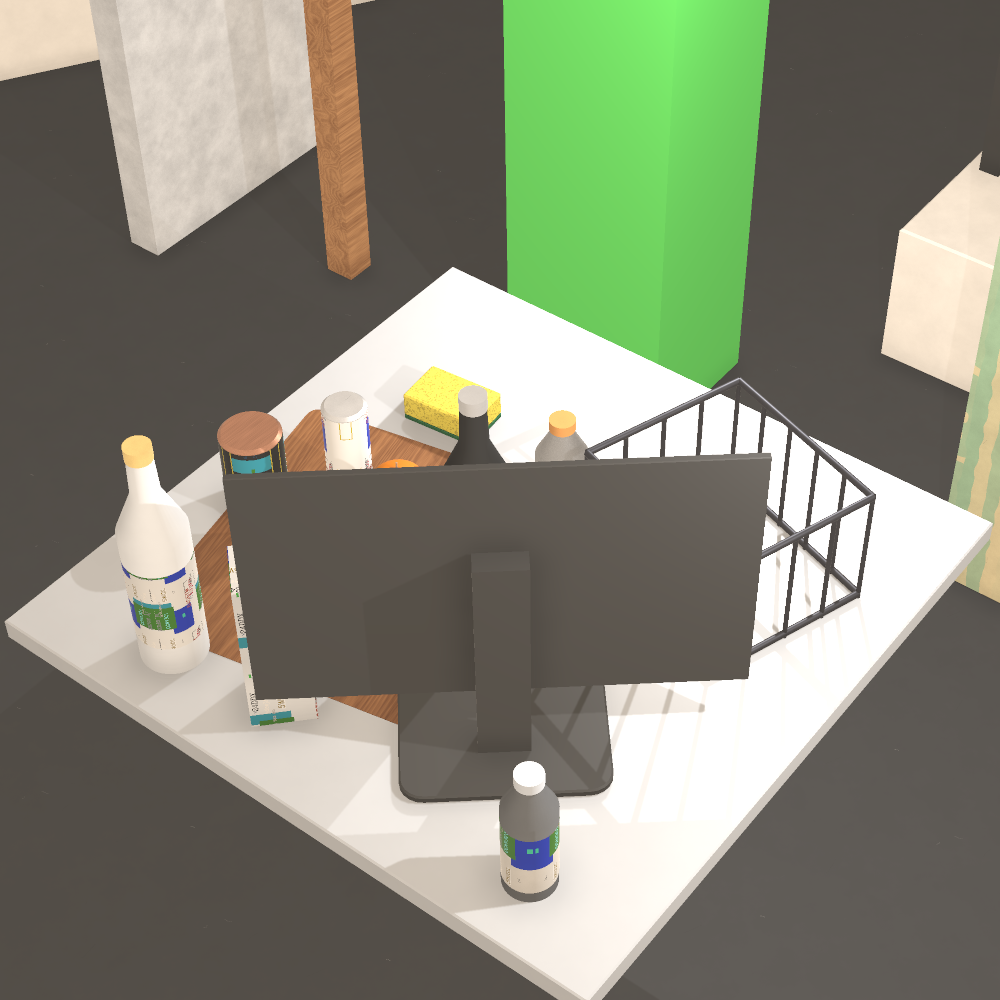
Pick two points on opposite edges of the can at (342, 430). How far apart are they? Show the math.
Actual size ≈ 5.1 cm
Edges: (323, 432), (368, 428)
Size in the image = sqrt((368 - 323)^2 + (432 - 428)^2) = 45 px
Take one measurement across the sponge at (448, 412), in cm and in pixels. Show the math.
Actual size ≈ 7.3 cm
Edges: (441, 432), (463, 378)
Size in the image = sqrt((463 - 441)^2 + (432 - 378)^2) = 58 px
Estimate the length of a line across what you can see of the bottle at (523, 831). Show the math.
Actual size ≈ 5.6 cm
Edges: (500, 831), (559, 831)
Size in the image = 559 - 500 = 59 px
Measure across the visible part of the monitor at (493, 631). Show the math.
Actual size ≈ 50.1 cm
Edges: (247, 641), (754, 621)
Size in the image = sqrt((754 - 247)^2 + (641 - 621)^2) = 507 px
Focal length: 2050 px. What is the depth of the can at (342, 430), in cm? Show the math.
Depth = focal length * actual size / size in the image = 2050 * 5.1 / 45 = 232.3 cm
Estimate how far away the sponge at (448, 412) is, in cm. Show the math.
Depth = focal length * actual size / size in the image = 2050 * 7.3 / 58 = 258.0 cm
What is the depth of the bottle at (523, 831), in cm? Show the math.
Depth = focal length * actual size / size in the image = 2050 * 5.6 / 59 = 194.6 cm
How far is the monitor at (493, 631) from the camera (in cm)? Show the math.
Depth = focal length * actual size / size in the image = 2050 * 50.1 / 507 = 202.6 cm
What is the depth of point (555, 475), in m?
1.874
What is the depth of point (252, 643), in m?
2.016
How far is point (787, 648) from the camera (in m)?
2.219
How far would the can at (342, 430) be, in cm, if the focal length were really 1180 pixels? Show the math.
Depth = focal length * actual size / size in the image = 1180 * 5.1 / 45 = 133.7 cm
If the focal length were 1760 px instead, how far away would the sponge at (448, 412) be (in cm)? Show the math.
Depth = focal length * actual size / size in the image = 1760 * 7.3 / 58 = 221.5 cm
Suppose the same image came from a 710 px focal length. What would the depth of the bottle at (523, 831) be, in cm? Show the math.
Depth = focal length * actual size / size in the image = 710 * 5.6 / 59 = 67.4 cm
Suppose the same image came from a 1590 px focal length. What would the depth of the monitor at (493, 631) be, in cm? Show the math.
Depth = focal length * actual size / size in the image = 1590 * 50.1 / 507 = 157.1 cm
